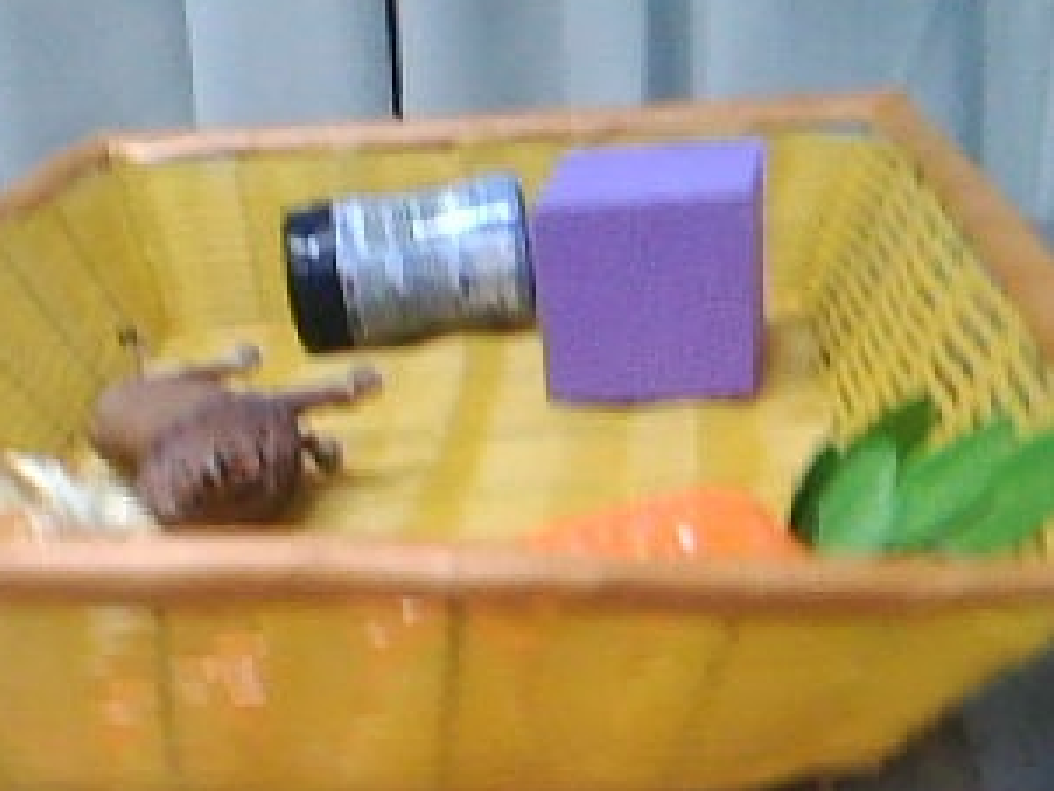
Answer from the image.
[INFO] farther from lens, the purple block or the yellow basket: purple block
[INFO] true width of the purple block (cm): 6.2
